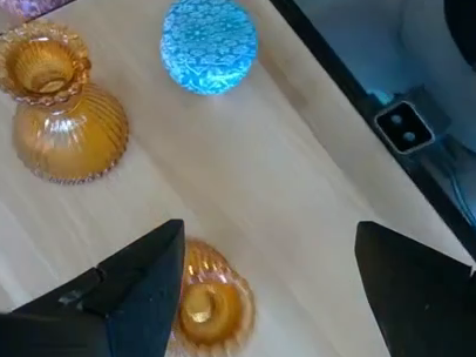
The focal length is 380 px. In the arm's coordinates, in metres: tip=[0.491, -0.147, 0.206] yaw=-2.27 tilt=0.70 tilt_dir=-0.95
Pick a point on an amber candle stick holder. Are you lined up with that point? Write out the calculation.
Amber candle stick holder: at (70, 129)
Spot straight below the gripper: (234, 265)
Gap right in the picture ~ -0.083 m
Gap up in the picture ~ 0.072 m
Picture right, in the arm's axes = (cos(yaw), sin(yaw)) = (cos(-2.27), sin(-2.27)) = (-0.644, -0.765)
Picture up, in the arm's axes = (-sin(yaw), cos(yaw)) = (0.765, -0.644)
Move = gap right * picture right + gap up * picture up = -0.083 * (-0.644, -0.765) + 0.072 * (0.765, -0.644) = (0.109, 0.017) m
Goal = tip + move = (0.491, -0.147) + (0.109, 0.017) = (0.600, -0.130) m
Distance to move = sqrt(0.109**2 + 0.017**2) = 0.110 m
Lined up (within 0.02 m)? 0.110 >= 0.02, so no
